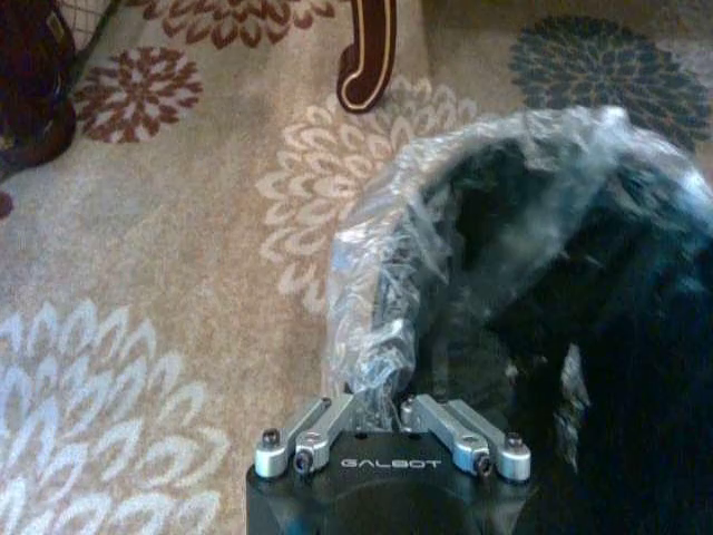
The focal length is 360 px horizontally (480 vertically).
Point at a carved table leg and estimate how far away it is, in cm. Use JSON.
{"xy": [368, 55], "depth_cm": 57.6}
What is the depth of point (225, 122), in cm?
63.4
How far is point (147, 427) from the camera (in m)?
0.406
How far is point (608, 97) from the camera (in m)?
0.691
